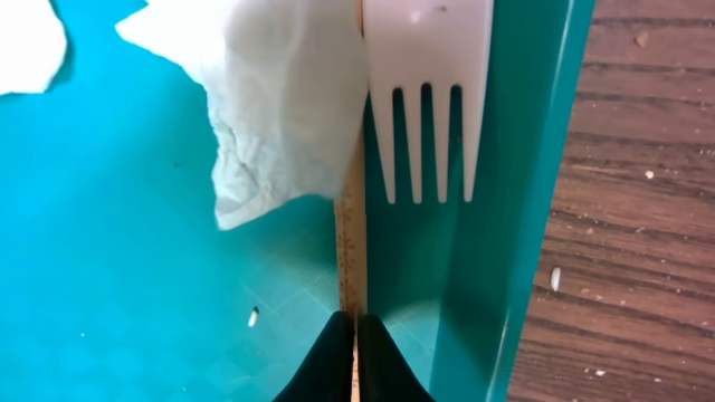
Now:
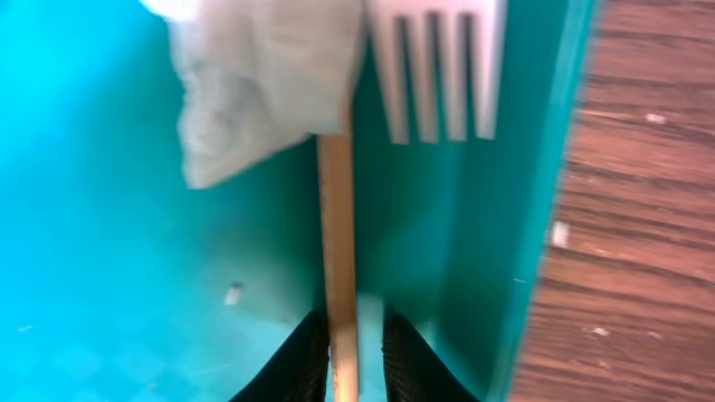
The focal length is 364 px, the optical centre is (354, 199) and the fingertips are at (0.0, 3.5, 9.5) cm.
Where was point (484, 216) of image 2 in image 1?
[479, 263]
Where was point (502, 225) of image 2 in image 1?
[495, 273]
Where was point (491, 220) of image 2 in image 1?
[485, 268]
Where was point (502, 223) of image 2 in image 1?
[495, 272]
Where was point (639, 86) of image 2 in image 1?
[635, 145]
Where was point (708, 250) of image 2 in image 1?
[711, 302]
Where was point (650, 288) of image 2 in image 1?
[653, 335]
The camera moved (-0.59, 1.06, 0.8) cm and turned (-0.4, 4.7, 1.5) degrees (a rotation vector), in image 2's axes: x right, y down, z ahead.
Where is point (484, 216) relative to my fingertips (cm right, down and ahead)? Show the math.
Match in image 1: (479, 263)
Lens distortion: small
Without the rotation = (479, 263) rotated by (0.4, -4.7, -1.5) degrees = (448, 256)
Disparity in y = 256 - 216 = 40 px
Pixels from centre = 256 - 199 = 57 px
Depth = (focal length · move down - pixels from centre · move ahead) / disparity = (364 · 1.06 - 57 · 0.8) / 40 = (385.84 - 45.6) / 40 = 340.24 / 40 = 8.5 cm
Right of the camera = (x - centre x) · depth / focal length = (484 - 354) · 8.5 / 364 = 3.0 cm
Down from the camera = (y - centre y) · depth / focal length = (216 - 199) · 8.5 / 364 = 0.4 cm
From the fingertips = (right, down, depth) - fingertips = (3.0, 0.4, 8.5) - (0.0, 3.5, 9.5) = (3.0, -3.1, -1.0) cm
Would the fingertips close on that exact spot? no
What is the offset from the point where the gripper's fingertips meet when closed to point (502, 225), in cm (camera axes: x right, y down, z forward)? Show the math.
Match in image 1: (495, 273)
Lens distortion: small
Without the rotation = (495, 273) rotated by (0.4, -4.7, -1.5) degrees = (463, 265)
Disparity in y = 265 - 225 = 40 px
Pixels from centre = 265 - 199 = 66 px
Depth = (focal length · move down - pixels from centre · move ahead) / disparity = (364 · 1.06 - 66 · 0.8) / 40 = (385.84 - 52.8) / 40 = 333.04 / 40 = 8.3 cm
Right of the camera = (x - centre x) · depth / focal length = (502 - 354) · 8.3 / 364 = 3.4 cm
Down from the camera = (y - centre y) · depth / focal length = (225 - 199) · 8.3 / 364 = 0.6 cm
From the fingertips = (right, down, depth) - fingertips = (3.4, 0.6, 8.3) - (0.0, 3.5, 9.5) = (3.4, -2.9, -1.2) cm
Would the fingertips close on that exact spot? no
